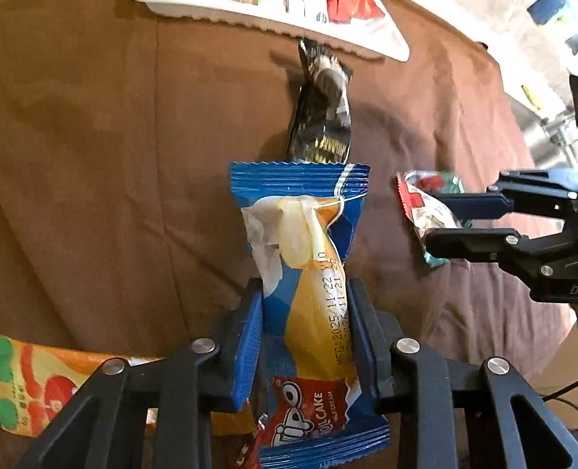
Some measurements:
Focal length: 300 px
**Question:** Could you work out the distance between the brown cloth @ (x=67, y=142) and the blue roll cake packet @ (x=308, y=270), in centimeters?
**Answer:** Close to 15.4 centimeters.

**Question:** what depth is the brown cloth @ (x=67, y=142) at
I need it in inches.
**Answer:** 5.4 inches, roughly.

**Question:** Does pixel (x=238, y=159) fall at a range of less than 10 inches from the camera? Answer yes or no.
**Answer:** yes

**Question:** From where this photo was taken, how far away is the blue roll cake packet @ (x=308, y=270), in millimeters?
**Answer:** Its depth is about 111 millimeters.

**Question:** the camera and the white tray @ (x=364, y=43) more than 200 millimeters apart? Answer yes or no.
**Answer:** yes

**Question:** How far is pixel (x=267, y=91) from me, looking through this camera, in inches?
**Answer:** About 8.1 inches from the camera.

